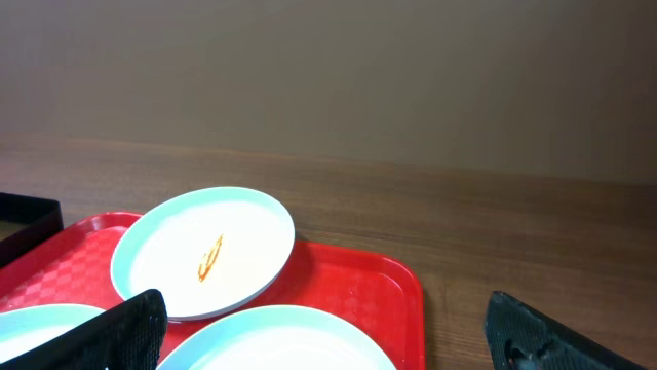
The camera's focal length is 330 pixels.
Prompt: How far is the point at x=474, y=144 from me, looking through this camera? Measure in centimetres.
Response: That's 57.3 centimetres.

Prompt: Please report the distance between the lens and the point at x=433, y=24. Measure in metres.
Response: The point at x=433, y=24 sits about 0.502 metres away.

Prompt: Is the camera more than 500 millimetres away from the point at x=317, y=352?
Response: no

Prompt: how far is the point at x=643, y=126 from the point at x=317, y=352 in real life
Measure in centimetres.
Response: My estimate is 61.1 centimetres.

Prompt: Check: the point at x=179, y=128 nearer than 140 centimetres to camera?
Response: yes

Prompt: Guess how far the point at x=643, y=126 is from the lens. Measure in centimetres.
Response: I'd say 52.3 centimetres.

